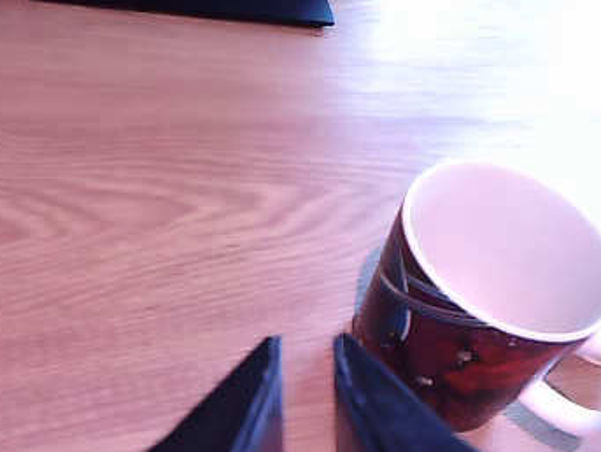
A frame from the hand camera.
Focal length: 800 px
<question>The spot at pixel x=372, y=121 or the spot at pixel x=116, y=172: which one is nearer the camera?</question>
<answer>the spot at pixel x=116, y=172</answer>
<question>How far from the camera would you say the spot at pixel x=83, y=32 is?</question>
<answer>about 426 mm</answer>
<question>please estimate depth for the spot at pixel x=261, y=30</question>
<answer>about 470 mm</answer>
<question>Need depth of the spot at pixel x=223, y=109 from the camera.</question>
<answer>about 415 mm</answer>
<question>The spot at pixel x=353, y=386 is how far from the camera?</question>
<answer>about 112 mm</answer>
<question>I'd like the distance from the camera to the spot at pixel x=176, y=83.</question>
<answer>about 418 mm</answer>
